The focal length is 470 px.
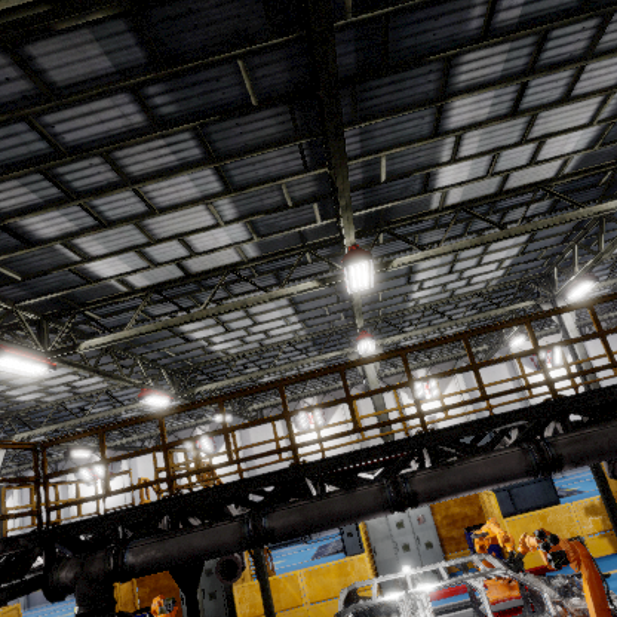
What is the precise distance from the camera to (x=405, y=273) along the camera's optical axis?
48.8ft

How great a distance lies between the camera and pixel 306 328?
17723 millimetres

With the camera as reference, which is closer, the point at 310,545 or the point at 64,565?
the point at 64,565

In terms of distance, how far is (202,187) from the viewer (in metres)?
8.58

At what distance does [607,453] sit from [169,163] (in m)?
7.72

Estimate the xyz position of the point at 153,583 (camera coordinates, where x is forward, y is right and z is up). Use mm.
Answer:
(15781, -5171, -9255)

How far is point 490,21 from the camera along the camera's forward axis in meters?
6.45

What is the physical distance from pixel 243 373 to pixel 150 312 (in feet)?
31.9

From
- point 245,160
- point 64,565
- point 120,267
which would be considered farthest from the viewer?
point 120,267

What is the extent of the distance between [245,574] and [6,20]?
15.3 meters

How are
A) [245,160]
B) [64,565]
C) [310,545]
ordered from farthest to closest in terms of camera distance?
[310,545]
[245,160]
[64,565]

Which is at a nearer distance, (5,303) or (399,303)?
(5,303)

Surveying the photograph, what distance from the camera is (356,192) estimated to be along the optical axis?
387 inches

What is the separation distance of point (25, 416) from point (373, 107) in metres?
19.7

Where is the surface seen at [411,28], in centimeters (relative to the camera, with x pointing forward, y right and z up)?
(639, 138, 368)

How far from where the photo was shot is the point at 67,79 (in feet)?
19.8

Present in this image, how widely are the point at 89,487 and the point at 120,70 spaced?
3395 centimetres

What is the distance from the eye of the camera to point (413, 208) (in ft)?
36.1

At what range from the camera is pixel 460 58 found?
705 cm

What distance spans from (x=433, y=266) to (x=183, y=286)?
7617 mm

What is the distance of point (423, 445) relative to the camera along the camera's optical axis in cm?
694

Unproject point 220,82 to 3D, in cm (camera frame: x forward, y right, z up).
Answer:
(655, -116, 301)

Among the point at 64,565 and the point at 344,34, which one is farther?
the point at 64,565
